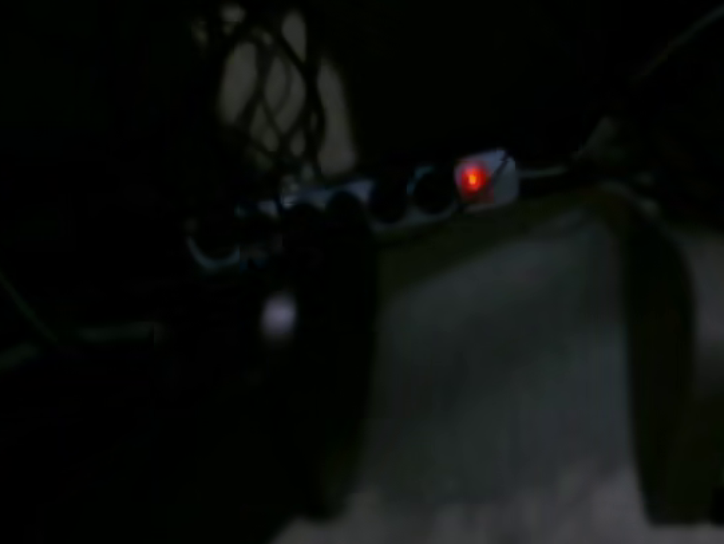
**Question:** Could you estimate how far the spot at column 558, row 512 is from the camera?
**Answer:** 800 mm.

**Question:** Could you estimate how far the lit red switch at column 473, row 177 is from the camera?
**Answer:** 660 mm.

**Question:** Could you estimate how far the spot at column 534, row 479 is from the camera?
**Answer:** 804 mm.

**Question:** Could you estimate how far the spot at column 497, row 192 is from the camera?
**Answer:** 657 mm.

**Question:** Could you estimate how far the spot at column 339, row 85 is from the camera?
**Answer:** 726 mm.

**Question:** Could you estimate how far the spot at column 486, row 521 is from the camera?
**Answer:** 825 mm.

